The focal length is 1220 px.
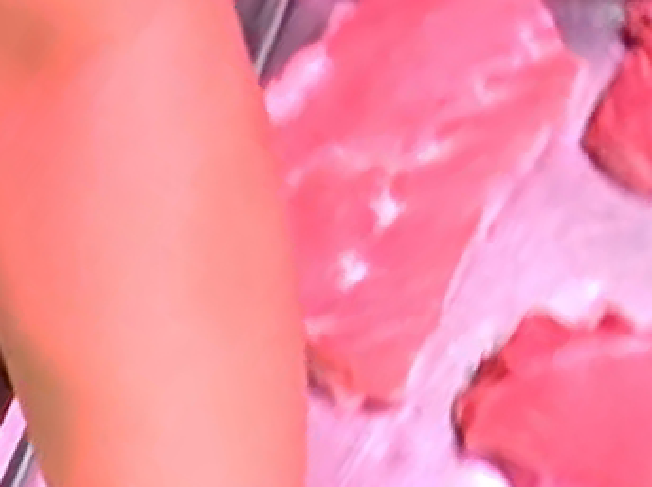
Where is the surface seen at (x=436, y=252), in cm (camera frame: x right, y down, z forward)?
(5.4, 0.5, 59.5)

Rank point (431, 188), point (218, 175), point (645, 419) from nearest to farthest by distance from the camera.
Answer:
1. point (218, 175)
2. point (645, 419)
3. point (431, 188)

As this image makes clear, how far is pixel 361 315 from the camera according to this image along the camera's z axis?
0.59 metres

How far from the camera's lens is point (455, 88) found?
62.9 centimetres

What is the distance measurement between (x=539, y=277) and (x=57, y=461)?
374 millimetres

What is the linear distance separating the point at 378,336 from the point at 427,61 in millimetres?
151

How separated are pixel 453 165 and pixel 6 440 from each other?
1.047 ft

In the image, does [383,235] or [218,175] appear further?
[383,235]

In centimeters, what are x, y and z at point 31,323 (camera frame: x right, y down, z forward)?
(-7.3, 2.0, 30.2)

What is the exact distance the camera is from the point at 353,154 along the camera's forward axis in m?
0.61

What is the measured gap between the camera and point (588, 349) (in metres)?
0.56

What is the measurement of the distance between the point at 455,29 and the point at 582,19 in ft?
0.30

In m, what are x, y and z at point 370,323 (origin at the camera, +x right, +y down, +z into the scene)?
(0.022, 0.039, 0.587)

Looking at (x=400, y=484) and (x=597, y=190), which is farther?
(x=597, y=190)

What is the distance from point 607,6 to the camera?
0.69 metres

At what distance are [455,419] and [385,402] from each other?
3.5 cm

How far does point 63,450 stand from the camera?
12.24 inches

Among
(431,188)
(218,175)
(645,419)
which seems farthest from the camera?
(431,188)

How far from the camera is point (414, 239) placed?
596 mm

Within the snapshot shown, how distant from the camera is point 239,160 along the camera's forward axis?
29.5 cm

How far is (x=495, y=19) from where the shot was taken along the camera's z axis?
0.64 metres

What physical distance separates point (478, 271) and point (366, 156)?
91 millimetres

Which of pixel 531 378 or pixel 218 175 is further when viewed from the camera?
pixel 531 378
